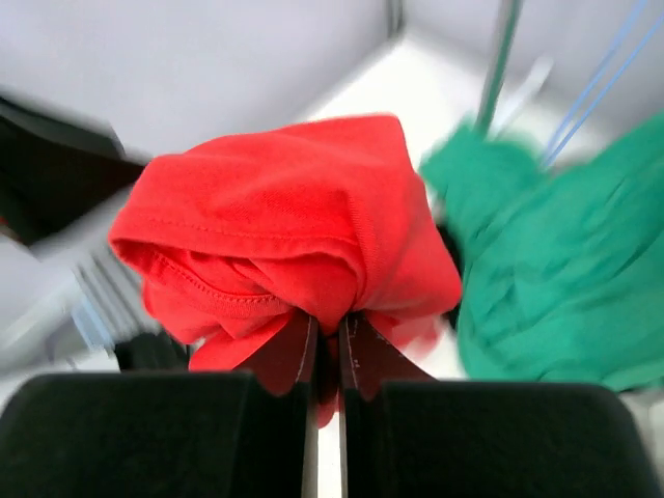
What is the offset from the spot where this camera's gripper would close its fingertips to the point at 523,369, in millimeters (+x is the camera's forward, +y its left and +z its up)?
(340, -233, -123)

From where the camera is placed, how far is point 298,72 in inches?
30.91

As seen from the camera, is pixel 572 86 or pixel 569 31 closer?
pixel 569 31

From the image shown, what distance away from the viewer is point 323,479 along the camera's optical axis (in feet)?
1.649

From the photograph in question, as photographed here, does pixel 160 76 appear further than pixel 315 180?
Yes

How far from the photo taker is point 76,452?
0.102 ft

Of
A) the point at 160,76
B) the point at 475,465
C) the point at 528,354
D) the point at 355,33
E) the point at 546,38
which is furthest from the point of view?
the point at 355,33

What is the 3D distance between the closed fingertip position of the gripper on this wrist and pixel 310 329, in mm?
44

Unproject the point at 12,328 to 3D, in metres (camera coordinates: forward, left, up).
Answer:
(0.685, 0.548, -0.126)

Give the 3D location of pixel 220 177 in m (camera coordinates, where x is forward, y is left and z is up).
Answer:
(0.119, 0.033, 0.022)

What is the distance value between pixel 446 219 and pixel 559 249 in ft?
0.515

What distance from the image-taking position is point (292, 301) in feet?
0.348

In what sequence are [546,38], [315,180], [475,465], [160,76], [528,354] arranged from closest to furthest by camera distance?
[475,465] → [315,180] → [528,354] → [160,76] → [546,38]

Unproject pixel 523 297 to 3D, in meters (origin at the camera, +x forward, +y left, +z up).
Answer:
(0.511, -0.241, -0.054)

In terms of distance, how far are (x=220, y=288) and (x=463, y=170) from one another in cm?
57.8

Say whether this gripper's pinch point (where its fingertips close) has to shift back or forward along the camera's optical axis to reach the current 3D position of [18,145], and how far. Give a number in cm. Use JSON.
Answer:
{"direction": "forward", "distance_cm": 4.2}

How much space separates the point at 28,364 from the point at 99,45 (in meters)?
0.509

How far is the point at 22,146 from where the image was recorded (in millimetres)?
193

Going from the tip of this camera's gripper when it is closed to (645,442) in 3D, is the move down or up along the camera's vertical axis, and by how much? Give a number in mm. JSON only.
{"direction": "down", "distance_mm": 196}

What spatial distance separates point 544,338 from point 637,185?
0.230 metres

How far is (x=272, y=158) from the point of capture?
4.84 inches

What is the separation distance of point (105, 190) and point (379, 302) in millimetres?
191

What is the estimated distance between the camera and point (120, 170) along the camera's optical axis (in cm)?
23.0

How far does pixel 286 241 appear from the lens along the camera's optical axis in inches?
4.08

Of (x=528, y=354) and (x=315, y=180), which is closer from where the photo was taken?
(x=315, y=180)

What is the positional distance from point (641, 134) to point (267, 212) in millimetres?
591

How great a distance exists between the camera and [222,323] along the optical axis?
0.121m
